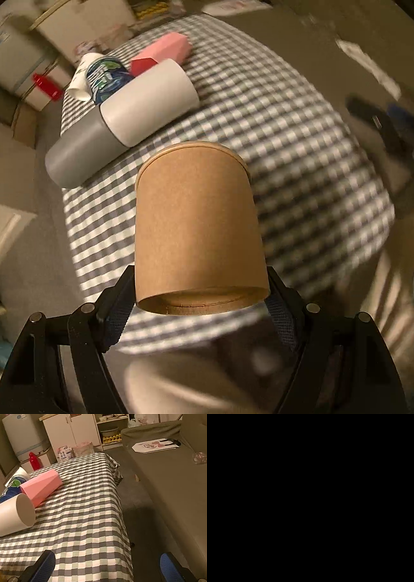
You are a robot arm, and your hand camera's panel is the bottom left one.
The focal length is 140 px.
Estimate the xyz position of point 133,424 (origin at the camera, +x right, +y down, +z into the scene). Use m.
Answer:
(0.414, -1.081, 1.789)

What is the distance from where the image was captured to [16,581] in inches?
2.43

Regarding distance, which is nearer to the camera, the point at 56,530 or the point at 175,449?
the point at 56,530

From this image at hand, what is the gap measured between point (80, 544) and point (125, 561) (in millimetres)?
71

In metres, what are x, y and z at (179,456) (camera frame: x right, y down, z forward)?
(0.491, -0.289, 0.793)

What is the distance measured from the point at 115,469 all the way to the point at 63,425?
169.3 centimetres

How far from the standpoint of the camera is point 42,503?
1.041 feet

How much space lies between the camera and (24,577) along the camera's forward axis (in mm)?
65

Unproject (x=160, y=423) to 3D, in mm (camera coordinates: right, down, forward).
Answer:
(475, -659, 1013)

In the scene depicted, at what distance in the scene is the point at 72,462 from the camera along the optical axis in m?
0.48

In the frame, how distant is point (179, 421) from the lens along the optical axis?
96.0cm

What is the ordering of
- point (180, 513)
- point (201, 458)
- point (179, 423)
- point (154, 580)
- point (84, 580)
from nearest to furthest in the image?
point (84, 580), point (180, 513), point (154, 580), point (201, 458), point (179, 423)

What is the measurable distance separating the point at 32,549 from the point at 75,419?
6.308 feet

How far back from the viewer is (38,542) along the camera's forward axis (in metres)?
0.22

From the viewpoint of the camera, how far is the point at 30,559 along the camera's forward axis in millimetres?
195

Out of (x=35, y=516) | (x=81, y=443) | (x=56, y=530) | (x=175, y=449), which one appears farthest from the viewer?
(x=81, y=443)

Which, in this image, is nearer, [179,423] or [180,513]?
[180,513]

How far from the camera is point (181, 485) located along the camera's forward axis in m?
0.57

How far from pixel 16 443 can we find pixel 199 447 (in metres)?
2.17

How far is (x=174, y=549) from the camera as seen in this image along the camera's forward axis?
2.211 ft

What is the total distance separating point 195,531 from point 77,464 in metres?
0.46

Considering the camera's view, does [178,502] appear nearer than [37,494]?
No

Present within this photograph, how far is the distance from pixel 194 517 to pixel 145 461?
50.1cm
